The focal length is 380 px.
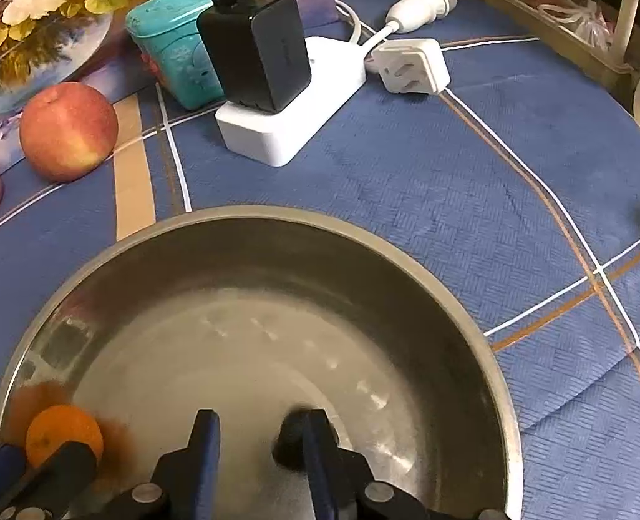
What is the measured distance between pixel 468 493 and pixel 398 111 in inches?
8.88

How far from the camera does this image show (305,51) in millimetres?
200

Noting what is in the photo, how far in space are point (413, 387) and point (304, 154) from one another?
0.150m

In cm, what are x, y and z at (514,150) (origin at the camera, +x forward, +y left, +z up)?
(22.1, -12.8, 7.5)

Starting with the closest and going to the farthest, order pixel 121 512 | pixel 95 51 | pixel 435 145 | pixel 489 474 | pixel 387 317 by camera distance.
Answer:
pixel 121 512, pixel 489 474, pixel 387 317, pixel 435 145, pixel 95 51

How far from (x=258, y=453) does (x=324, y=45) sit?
0.259 metres

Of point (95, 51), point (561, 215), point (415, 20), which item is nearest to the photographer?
point (561, 215)

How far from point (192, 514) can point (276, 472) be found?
0.085 m

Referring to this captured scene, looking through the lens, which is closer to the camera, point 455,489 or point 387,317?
point 455,489

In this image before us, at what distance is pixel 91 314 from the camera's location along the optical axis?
0.535 ft

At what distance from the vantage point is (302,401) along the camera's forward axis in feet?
0.503

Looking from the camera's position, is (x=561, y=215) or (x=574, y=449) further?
(x=561, y=215)

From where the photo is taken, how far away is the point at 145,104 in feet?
0.941

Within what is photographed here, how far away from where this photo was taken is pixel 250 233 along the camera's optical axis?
0.546 ft

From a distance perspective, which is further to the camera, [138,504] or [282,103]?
[282,103]

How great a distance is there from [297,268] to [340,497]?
110 millimetres

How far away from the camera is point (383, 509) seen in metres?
0.065

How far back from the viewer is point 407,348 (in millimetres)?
152

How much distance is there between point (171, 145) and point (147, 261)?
113mm

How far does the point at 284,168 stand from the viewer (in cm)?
22.6

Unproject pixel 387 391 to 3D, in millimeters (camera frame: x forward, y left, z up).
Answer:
(152, -29, -53)

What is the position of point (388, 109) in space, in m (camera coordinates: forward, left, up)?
(0.248, -0.049, 0.104)

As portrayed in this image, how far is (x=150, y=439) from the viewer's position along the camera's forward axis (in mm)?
148
